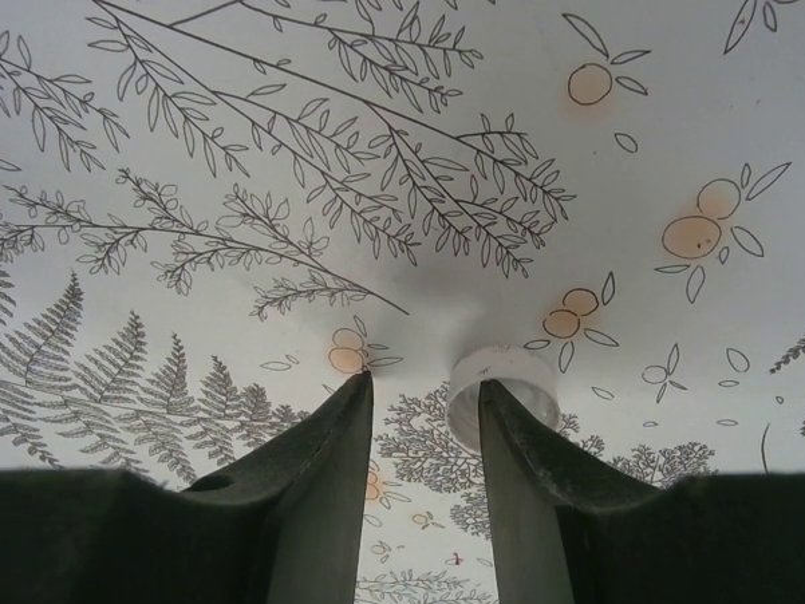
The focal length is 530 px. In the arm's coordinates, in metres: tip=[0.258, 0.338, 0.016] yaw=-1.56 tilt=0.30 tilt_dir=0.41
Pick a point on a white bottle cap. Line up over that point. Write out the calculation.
White bottle cap: at (516, 376)
Going straight down, the gripper lands at: (427, 375)
Error right in the picture ≈ 0.025 m
Error up in the picture ≈ 0.005 m
Picture right, in the arm's axes = (cos(yaw), sin(yaw)) = (cos(-1.56), sin(-1.56)) = (0.011, -1.000)
Picture up, in the arm's axes = (-sin(yaw), cos(yaw)) = (1.000, 0.011)
Move = error right × picture right + error up × picture up = 0.025 × (0.011, -1.000) + 0.005 × (1.000, 0.011) = (0.005, -0.025) m
New position = tip + move = (0.258, 0.338) + (0.005, -0.025) = (0.263, 0.313) m
Distance to move = √(0.005² + (-0.025)²) = 0.025 m
Lined up already (within 0.02 m)? 0.025 ≥ 0.02, so no
